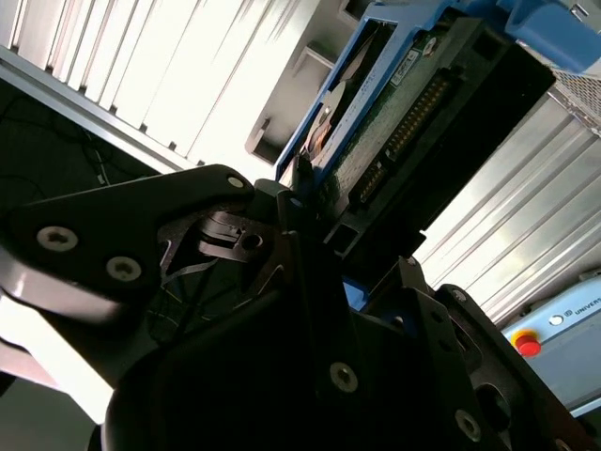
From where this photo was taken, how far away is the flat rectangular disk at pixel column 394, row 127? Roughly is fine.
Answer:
114 mm, roughly.
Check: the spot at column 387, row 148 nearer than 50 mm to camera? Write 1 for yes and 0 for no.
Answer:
0
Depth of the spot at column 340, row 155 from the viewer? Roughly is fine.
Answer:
Close to 145 mm.
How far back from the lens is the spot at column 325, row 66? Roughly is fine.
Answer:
The spot at column 325, row 66 sits about 383 mm away.
